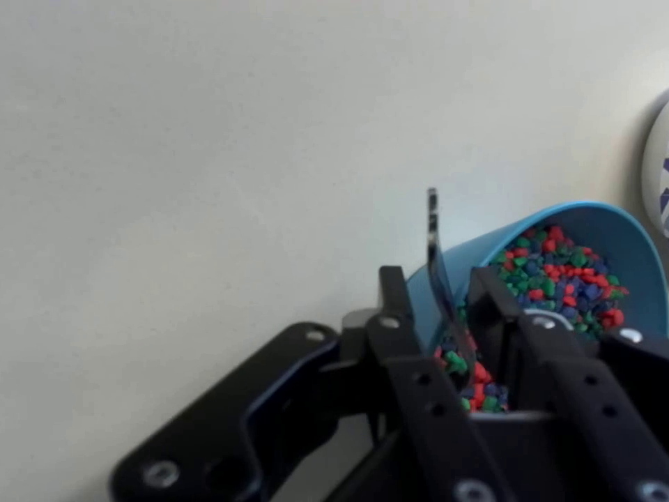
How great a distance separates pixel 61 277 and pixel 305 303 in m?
0.097

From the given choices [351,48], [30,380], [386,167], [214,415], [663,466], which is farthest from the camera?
[386,167]

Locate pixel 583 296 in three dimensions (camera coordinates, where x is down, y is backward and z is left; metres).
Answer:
(0.023, -0.253, -0.124)

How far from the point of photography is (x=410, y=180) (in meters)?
0.246

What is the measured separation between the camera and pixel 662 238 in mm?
376

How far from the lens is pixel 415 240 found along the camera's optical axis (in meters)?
0.254

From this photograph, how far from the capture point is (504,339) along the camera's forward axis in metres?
0.141

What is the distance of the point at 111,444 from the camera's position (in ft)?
0.636

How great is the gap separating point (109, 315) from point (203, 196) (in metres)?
0.055

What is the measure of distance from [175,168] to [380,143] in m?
0.093

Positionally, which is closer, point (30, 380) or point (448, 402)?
point (448, 402)

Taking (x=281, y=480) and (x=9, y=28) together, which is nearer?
(x=281, y=480)

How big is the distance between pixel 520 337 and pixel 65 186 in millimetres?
149

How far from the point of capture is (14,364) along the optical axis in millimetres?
173

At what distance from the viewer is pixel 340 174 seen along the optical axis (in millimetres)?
226

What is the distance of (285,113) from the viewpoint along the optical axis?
207mm

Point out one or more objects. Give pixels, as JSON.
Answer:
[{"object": "spoon", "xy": [438, 272]}]

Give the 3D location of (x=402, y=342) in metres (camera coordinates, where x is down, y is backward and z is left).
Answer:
(0.022, -0.120, -0.016)
